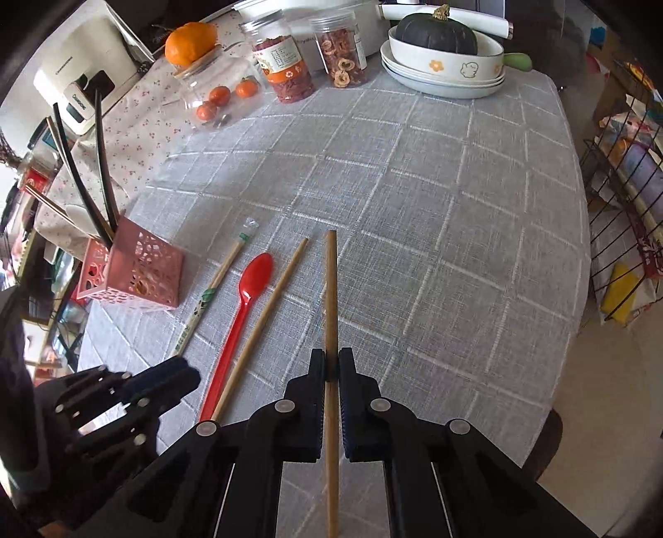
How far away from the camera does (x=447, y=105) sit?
0.225 meters

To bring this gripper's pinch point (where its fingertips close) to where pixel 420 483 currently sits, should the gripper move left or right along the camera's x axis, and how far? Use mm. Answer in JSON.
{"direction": "right", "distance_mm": 19}

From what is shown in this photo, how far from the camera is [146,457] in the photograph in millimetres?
81

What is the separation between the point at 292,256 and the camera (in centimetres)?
22.0

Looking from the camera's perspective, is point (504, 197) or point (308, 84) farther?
point (308, 84)

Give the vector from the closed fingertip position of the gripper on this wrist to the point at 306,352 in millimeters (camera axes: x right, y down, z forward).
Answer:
(-22, 11, 65)

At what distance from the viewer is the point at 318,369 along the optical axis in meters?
0.098

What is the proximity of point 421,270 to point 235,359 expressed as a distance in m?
0.172

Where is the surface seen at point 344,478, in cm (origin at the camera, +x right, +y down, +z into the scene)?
(0.9, 14.5, 15.9)

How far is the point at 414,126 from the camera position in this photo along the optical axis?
22.6cm

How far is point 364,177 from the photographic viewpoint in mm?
223

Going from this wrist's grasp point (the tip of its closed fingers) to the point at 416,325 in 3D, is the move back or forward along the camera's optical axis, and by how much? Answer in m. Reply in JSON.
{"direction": "forward", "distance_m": 0.050}

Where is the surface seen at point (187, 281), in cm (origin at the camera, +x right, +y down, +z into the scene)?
(-15.8, -1.1, 24.5)

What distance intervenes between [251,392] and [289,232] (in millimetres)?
145

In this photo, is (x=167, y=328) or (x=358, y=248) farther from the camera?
(x=167, y=328)

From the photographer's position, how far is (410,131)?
8.86 inches

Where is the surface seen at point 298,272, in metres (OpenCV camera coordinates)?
(-0.029, -0.016, 0.213)

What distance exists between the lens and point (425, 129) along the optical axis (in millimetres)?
222

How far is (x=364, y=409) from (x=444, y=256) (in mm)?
151

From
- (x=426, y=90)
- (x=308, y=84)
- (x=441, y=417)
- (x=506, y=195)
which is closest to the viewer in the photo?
(x=441, y=417)

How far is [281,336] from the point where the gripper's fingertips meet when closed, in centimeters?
8.5

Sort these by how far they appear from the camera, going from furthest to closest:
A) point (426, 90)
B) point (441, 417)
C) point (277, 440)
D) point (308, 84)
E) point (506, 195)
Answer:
point (308, 84) > point (426, 90) > point (506, 195) > point (441, 417) > point (277, 440)

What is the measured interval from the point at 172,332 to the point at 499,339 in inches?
12.06

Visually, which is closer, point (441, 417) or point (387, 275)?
point (441, 417)

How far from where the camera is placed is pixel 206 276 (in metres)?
0.239

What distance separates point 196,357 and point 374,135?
29.2 cm

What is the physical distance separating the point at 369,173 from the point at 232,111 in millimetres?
293
